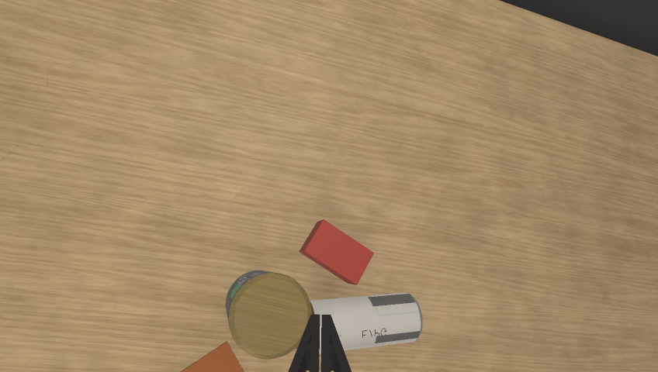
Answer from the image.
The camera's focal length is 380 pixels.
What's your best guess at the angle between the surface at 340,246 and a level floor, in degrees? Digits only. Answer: 0
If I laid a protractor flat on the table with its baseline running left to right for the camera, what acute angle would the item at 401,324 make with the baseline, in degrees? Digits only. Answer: 3
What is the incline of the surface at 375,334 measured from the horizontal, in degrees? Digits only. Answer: 22
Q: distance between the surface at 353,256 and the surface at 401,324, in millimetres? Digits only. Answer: 87
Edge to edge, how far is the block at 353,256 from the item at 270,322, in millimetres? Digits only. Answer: 37
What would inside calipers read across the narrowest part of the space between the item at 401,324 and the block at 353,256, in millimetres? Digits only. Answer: 13
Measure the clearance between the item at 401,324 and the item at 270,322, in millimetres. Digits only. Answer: 5
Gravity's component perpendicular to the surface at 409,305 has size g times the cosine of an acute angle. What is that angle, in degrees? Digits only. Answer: 35
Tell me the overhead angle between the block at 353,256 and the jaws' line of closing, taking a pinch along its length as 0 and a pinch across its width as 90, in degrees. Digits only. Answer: 31
